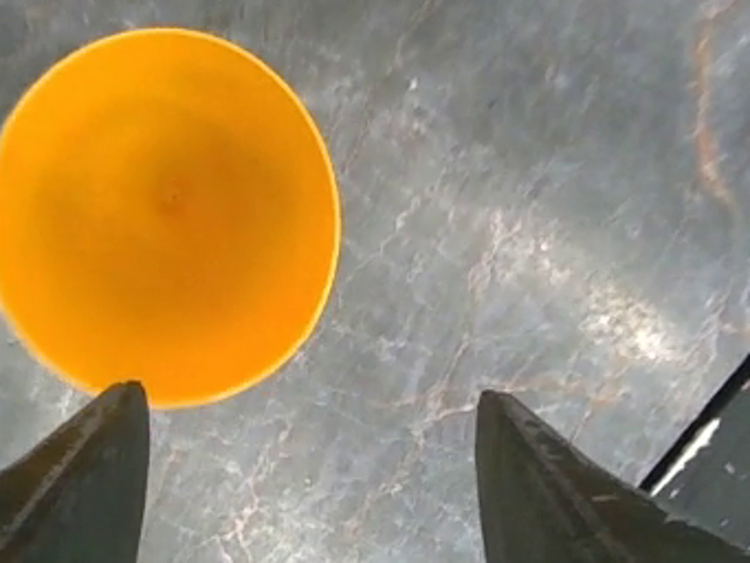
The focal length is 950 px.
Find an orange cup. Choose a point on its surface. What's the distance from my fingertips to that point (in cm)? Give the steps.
Where the fingertips would meet: at (316, 407), depth ≈ 14.9 cm
Orange cup: at (161, 196), depth ≈ 34.8 cm
Forward = object depth − fingertip depth = 34.8 − 14.9 = 19.9 cm
Right of the fingertips ≈ -5.9 cm
Down from the fingertips ≈ -5.2 cm
Straight-line distance = √(forward² + right² + down²) = √(19.9² + (-5.9)² + (-5.2)²) = 21.4 cm
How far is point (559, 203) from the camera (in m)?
0.399
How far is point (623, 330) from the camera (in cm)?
41.2
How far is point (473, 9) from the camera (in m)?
0.381
